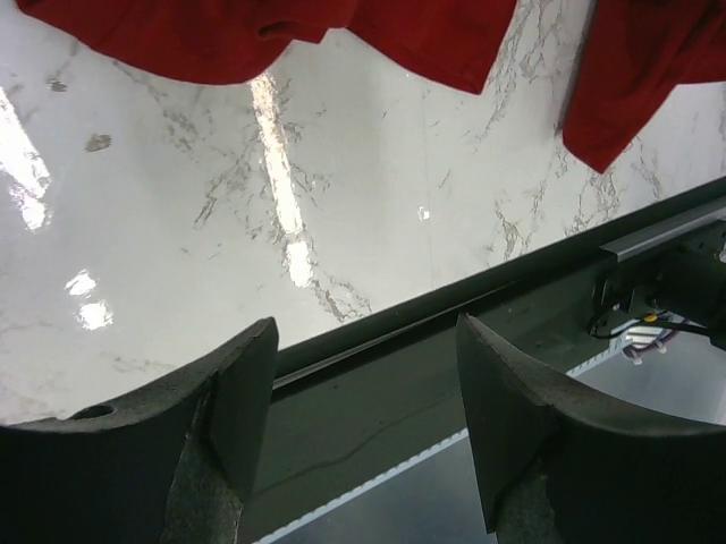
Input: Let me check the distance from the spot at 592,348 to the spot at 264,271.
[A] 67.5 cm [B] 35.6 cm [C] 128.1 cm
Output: B
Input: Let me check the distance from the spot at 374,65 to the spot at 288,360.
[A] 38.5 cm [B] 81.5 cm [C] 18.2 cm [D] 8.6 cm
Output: C
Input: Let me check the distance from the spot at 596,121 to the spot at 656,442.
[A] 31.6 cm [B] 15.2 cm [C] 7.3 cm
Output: A
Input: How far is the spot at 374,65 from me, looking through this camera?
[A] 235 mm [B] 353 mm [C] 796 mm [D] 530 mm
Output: A
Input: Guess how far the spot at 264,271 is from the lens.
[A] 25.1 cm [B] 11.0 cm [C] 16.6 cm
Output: A
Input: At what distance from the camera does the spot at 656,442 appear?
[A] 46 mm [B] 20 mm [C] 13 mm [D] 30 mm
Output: A
